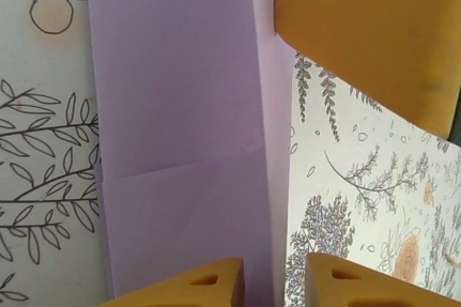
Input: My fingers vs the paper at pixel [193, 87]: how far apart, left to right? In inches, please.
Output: 0.7 in to the left
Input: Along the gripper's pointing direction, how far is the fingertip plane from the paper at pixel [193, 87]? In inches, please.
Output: Roughly 0.5 in
